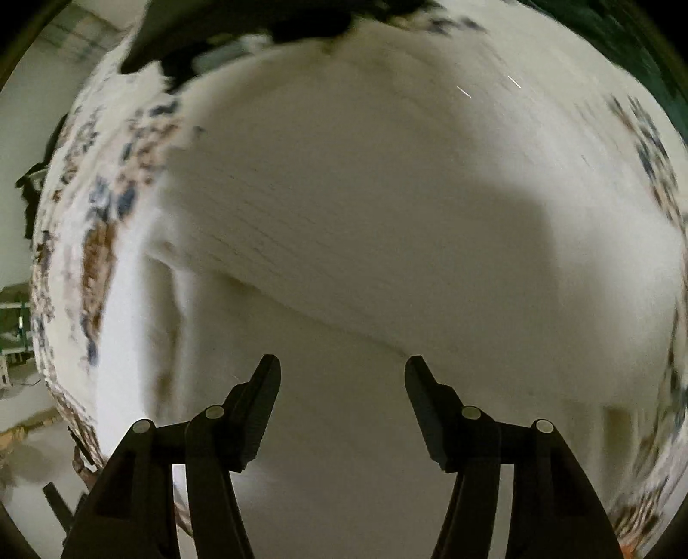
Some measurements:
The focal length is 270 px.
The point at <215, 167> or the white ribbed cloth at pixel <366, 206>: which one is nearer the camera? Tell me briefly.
The white ribbed cloth at pixel <366, 206>, it seems.
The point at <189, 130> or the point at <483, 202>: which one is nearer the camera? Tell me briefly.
The point at <483, 202>, it seems.
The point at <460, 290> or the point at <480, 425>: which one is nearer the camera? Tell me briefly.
The point at <480, 425>, it seems.
